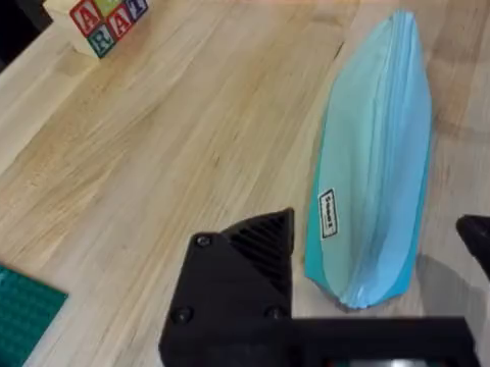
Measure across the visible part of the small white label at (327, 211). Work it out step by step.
True size ≈ 3.1 cm
Edge pixels: (326, 192), (330, 236)
Size in pixels = sqrt((330 - 326)^2 + (236 - 192)^2) = 44 px
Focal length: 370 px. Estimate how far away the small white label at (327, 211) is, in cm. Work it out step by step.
Distance from the camera = focal length * true size / size in pixels = 370 * 3.1 / 44 = 26.1 cm
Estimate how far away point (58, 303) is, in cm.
27.0
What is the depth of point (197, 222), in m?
0.300
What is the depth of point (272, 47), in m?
0.390
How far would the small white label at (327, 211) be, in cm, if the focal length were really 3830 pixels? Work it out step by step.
Distance from the camera = focal length * true size / size in pixels = 3830 * 3.1 / 44 = 269.8 cm
